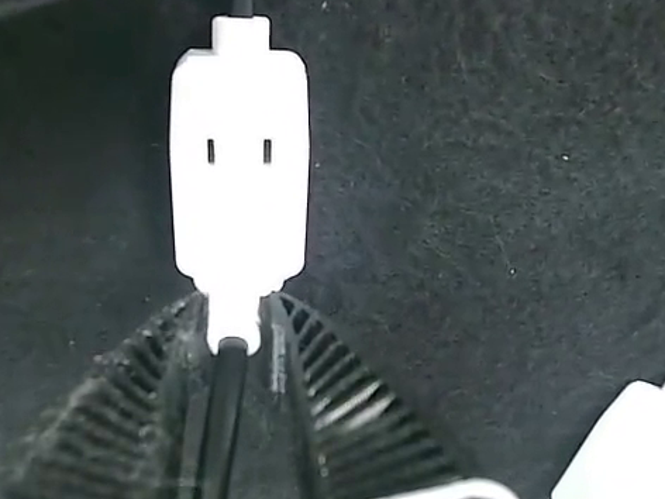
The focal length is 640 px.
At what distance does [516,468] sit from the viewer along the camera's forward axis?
0.211 meters

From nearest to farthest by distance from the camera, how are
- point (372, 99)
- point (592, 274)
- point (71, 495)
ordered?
point (71, 495), point (372, 99), point (592, 274)

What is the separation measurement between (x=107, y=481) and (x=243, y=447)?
0.108 meters

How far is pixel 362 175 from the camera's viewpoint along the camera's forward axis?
0.517 feet

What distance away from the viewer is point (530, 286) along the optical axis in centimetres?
18.0

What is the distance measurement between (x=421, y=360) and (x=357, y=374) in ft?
0.268

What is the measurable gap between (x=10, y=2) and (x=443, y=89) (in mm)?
97

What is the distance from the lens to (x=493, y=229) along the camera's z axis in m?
0.170

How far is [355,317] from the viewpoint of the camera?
176 millimetres

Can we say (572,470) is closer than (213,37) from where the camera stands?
No

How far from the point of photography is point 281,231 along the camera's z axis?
0.135 meters

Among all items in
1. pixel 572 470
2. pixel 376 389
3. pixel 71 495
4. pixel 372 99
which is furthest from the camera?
pixel 572 470

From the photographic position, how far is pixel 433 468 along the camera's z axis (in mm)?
90

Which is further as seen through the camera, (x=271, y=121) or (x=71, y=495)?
(x=271, y=121)

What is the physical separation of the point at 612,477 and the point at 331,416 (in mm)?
133

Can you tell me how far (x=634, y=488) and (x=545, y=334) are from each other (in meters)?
0.052

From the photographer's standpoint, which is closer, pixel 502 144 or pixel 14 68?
pixel 14 68

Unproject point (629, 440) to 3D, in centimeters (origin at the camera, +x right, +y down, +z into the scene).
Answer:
(8.5, 5.5, 19.5)

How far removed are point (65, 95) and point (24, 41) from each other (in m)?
0.014

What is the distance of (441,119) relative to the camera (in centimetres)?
15.4

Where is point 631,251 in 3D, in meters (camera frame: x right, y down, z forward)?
(0.080, 0.000, 0.181)

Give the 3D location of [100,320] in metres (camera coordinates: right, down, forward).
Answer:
(-0.061, 0.019, 0.164)

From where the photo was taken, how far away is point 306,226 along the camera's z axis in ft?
0.529
